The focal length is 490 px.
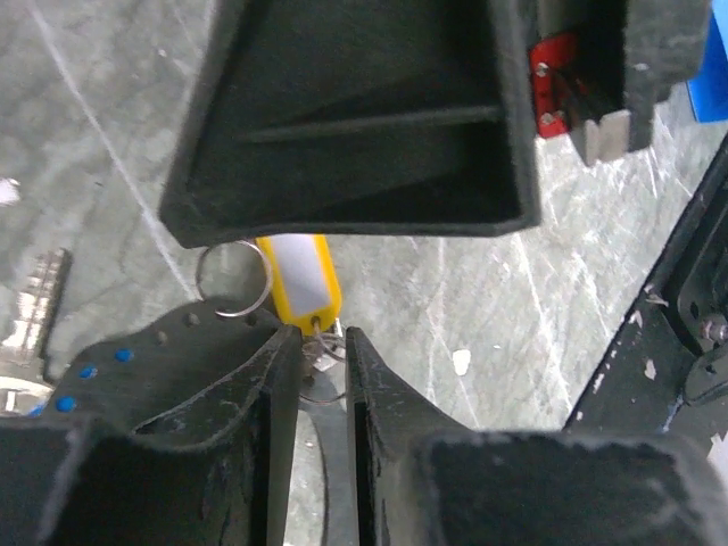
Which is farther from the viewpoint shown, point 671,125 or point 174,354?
point 671,125

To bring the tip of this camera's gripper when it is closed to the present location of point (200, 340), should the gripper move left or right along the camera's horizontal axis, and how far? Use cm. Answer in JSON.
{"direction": "left", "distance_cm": 3.4}

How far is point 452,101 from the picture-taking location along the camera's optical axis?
0.250 feet

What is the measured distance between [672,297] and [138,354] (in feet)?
0.84

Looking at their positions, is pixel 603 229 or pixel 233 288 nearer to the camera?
pixel 233 288

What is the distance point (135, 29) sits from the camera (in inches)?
5.12

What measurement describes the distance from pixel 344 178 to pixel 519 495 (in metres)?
0.07

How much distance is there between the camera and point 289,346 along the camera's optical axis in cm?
12.2

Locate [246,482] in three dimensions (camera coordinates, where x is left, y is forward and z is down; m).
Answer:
(0.016, 0.066, 0.029)

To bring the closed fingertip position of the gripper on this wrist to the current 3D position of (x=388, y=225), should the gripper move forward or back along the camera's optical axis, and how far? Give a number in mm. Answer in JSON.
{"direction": "back", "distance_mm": 55}

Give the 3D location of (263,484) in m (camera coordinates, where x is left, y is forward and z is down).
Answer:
(0.017, 0.080, 0.035)

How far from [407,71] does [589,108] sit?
1.15 inches

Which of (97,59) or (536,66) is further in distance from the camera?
(97,59)

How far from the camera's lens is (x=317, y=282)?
157 millimetres

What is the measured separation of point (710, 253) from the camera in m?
0.27

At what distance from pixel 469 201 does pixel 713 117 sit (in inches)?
9.93

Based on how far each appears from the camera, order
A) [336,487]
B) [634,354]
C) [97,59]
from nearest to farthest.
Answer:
[97,59] < [336,487] < [634,354]

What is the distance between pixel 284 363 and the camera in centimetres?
11.1

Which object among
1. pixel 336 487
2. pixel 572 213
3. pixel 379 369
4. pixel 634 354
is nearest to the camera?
pixel 379 369

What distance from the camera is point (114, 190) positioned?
0.13 meters

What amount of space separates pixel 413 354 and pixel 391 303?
2.2cm

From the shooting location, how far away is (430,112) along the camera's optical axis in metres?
0.08

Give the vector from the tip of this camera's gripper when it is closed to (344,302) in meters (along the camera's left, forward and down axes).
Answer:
(-0.006, 0.019, -0.008)

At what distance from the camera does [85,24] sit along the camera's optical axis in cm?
12.4

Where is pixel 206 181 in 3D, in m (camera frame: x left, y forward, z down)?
(0.032, 0.099, -0.019)

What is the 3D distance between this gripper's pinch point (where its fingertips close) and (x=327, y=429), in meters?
0.04

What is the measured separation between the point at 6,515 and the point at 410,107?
0.234 ft
